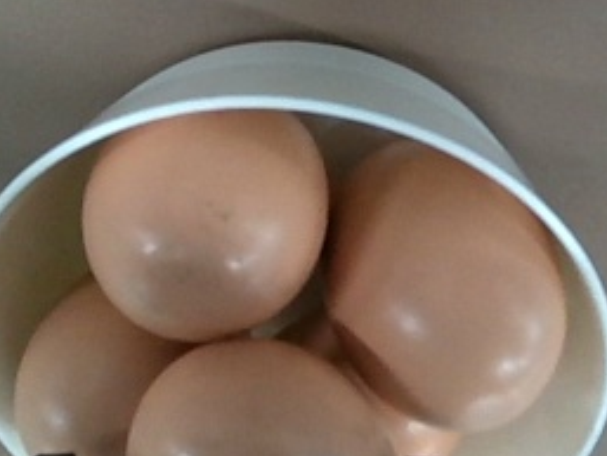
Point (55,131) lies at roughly 0.19 m from the camera.
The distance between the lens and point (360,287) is 0.16 m.
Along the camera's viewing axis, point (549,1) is 0.17 m out.
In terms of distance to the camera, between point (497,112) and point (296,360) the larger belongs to point (497,112).
